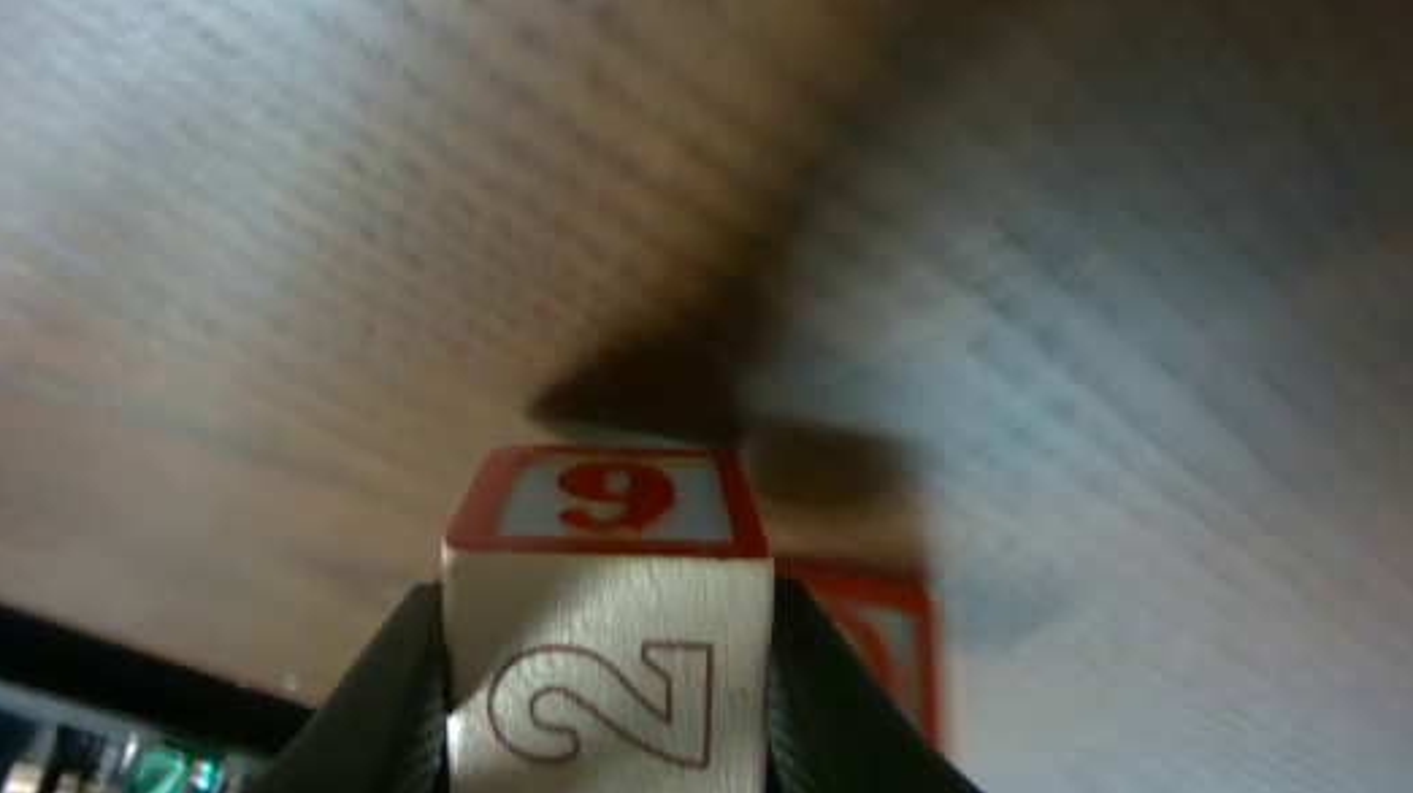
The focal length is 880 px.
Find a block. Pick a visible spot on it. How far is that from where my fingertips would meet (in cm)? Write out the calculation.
Where the fingertips would meet: at (588, 648), depth ≈ 9.5 cm
Block: at (607, 564), depth ≈ 7.4 cm
Ahead = object depth - fingertip depth = 7.4 - 9.5 = -2.1 cm
Right of the fingertips ≈ 0.2 cm
Down from the fingertips ≈ -1.5 cm
Total distance = sqrt(ahead^2 + right^2 + down^2) = sqrt((-2.1)^2 + 0.2^2 + (-1.5)^2) = 2.6 cm
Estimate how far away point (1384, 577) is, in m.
0.10
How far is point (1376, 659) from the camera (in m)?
0.12
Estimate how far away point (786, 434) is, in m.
0.10
